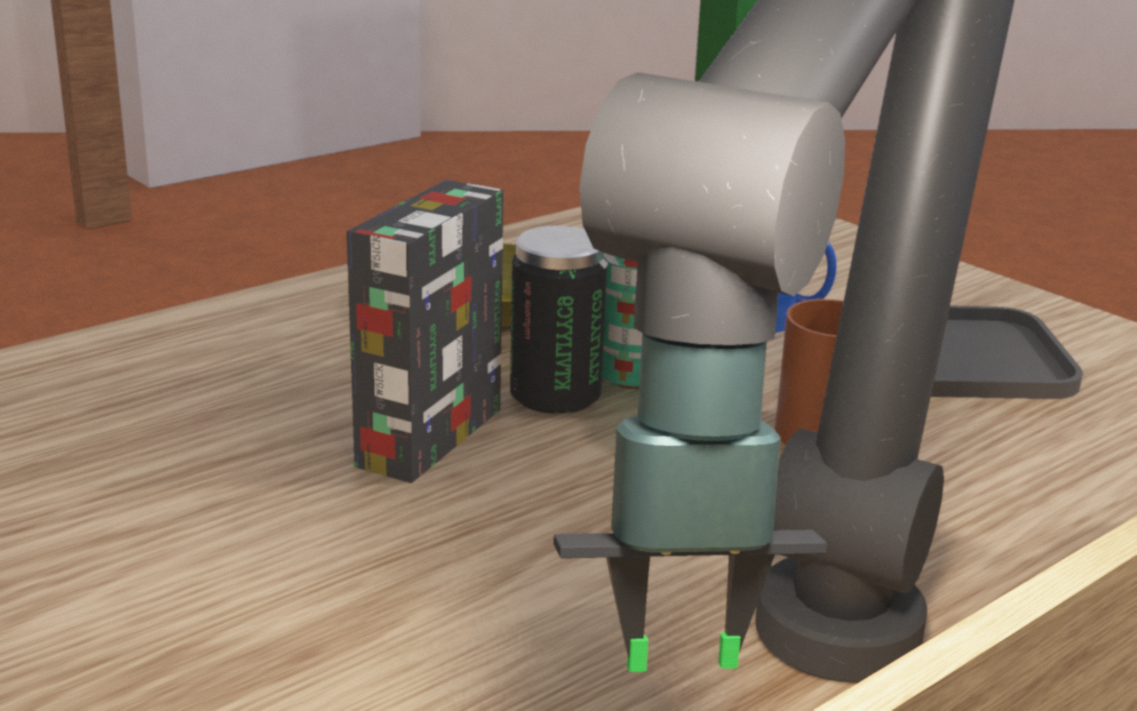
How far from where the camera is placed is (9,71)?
4.217 m

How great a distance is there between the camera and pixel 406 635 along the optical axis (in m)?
0.985

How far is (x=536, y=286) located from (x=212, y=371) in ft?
1.100

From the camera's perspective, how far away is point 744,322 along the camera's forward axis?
2.131 feet

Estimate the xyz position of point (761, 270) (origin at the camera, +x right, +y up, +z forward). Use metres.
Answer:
(0.085, 0.037, 0.629)

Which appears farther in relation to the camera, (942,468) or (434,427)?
(434,427)

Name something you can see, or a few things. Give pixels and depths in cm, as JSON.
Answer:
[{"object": "jar", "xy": [557, 320], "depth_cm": 125.2}]

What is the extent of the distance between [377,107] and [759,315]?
12.206 feet

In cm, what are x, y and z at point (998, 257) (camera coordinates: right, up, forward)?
(107.6, 24.5, 358.6)

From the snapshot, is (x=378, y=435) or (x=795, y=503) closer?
(x=795, y=503)

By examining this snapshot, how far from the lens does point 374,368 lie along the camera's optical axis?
1146 millimetres

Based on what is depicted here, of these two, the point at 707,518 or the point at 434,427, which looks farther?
the point at 434,427

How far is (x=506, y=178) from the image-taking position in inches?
159.18

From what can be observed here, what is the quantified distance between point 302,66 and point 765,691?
337.4 cm

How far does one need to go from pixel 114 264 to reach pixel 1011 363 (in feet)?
8.032

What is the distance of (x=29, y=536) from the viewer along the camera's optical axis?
1083 mm

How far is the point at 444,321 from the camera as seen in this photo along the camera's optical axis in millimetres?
1165

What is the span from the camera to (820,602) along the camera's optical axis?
961mm
